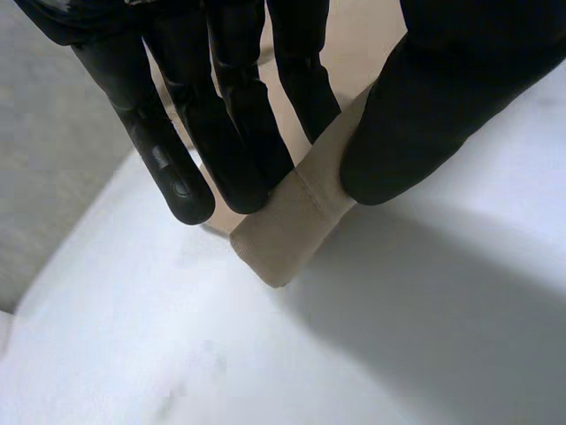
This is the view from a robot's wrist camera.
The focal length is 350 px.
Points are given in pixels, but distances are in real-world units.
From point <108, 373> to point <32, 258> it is 48.7 cm.
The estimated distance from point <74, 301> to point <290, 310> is 37.7 cm.
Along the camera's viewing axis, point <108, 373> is 30.8 cm out.
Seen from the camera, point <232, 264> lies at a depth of 26.8 cm.
